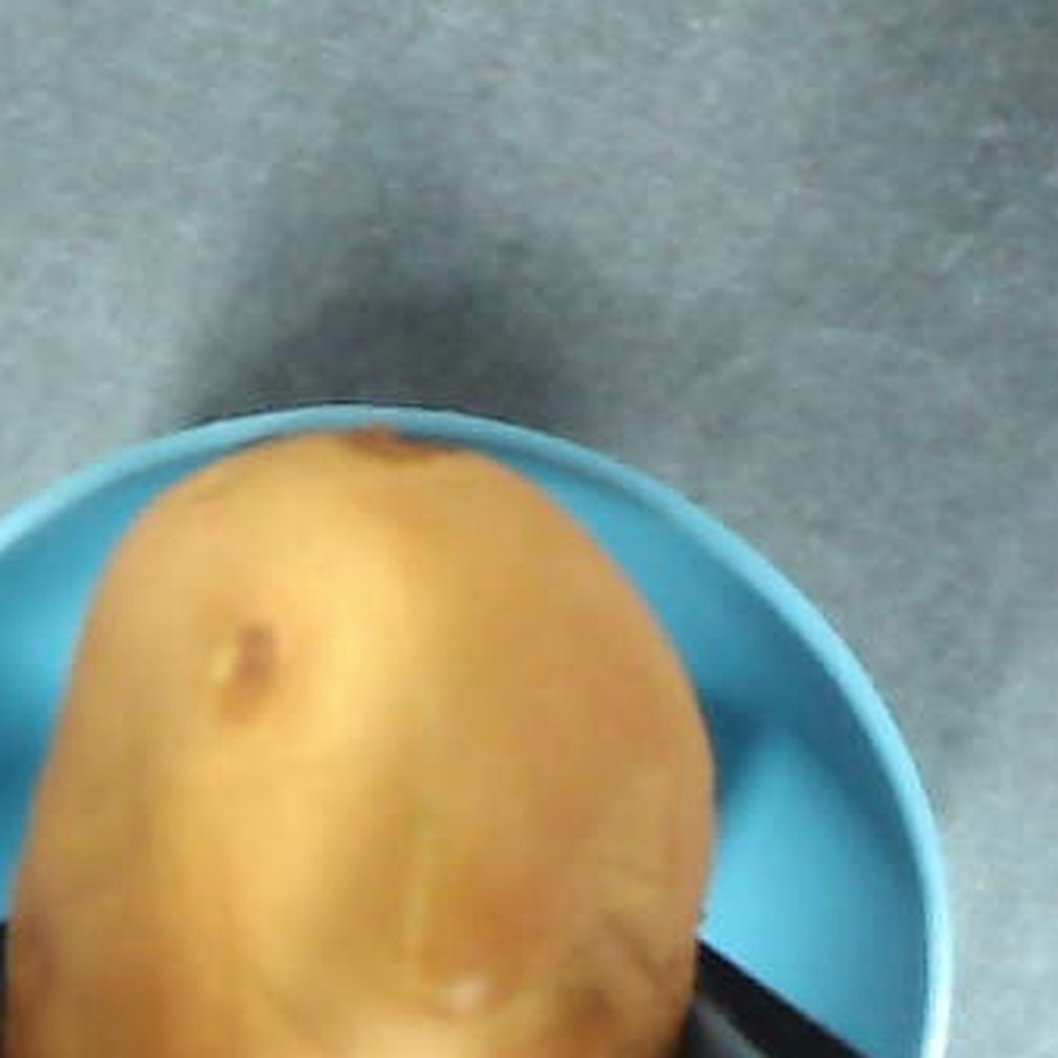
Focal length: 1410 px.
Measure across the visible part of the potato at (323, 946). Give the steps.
Actual size ≈ 5.1 cm
Edge pixels: (13, 905), (687, 995)
Size in pixels = √((687 - 13)² + (995 - 905)²) = 680 px
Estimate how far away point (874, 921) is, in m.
0.152
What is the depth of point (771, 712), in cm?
15.7
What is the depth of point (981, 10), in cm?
17.6
